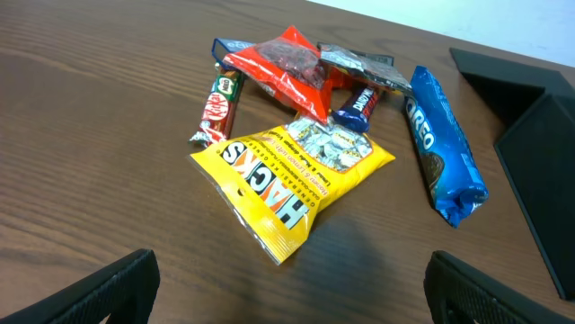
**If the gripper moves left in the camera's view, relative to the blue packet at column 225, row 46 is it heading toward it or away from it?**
toward it

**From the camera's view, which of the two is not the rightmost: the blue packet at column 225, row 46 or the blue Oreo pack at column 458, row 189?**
the blue packet

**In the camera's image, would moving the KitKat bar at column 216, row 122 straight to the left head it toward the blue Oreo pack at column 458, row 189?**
no

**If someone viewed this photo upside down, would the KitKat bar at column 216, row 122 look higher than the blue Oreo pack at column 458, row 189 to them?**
no

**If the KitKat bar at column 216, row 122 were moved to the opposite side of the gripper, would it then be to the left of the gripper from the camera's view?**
no

